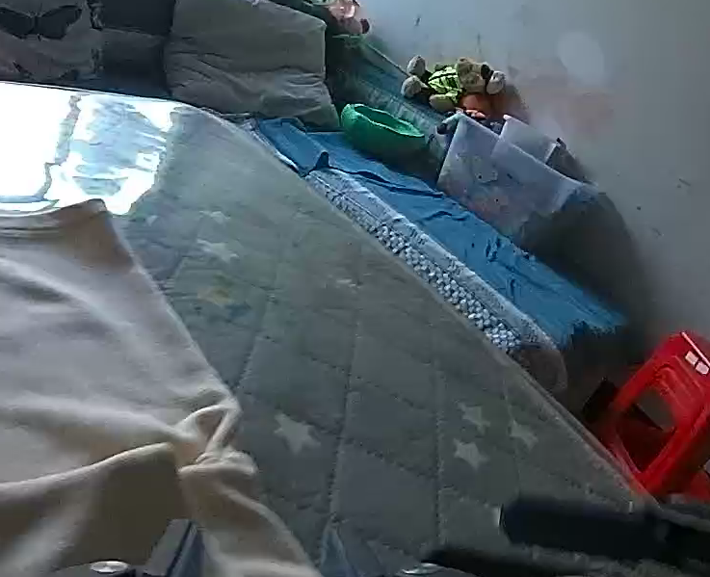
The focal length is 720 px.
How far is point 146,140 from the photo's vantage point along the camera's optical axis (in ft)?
1.818

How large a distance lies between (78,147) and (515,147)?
5.571 feet

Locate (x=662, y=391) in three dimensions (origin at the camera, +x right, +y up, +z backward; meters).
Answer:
(0.688, -0.212, -1.479)

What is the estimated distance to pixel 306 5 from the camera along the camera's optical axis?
2.456 meters

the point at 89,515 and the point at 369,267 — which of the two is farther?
the point at 369,267

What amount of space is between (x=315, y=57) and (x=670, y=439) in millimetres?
1660

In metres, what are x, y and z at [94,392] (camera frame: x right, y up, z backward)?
(-0.100, -0.039, -0.261)

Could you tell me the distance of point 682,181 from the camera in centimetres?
195.8

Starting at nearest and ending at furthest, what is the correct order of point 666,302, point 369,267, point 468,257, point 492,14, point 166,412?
point 166,412 → point 369,267 → point 468,257 → point 666,302 → point 492,14

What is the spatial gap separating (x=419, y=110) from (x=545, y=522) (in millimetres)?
2248

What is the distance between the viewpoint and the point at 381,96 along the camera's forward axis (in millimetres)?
2460

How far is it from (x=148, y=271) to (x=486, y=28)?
2278 mm

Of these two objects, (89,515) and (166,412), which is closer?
(89,515)

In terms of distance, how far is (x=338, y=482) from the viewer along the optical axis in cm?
29.5

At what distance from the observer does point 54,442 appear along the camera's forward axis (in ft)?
0.749

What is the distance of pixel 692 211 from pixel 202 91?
1.474m

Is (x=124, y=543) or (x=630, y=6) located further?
(x=630, y=6)

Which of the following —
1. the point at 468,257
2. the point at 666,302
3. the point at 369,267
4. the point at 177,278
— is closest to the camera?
the point at 177,278

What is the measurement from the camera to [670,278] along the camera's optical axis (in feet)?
6.510

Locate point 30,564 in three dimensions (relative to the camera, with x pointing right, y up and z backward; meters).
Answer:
(-0.093, -0.079, -0.180)

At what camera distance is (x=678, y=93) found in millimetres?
1956

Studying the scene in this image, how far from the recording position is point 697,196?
75.86 inches

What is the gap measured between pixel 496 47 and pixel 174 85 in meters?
1.099
